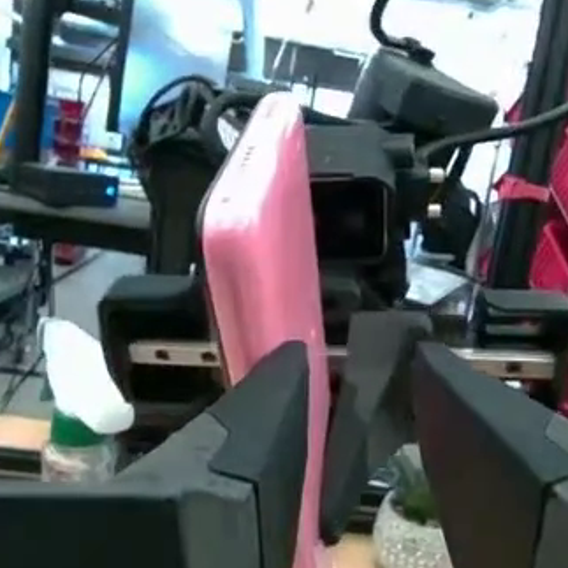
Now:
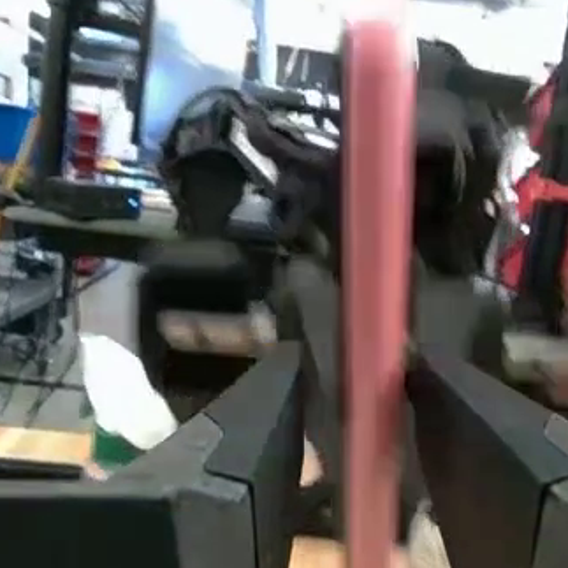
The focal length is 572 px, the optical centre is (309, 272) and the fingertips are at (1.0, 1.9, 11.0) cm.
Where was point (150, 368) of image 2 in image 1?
[114, 367]
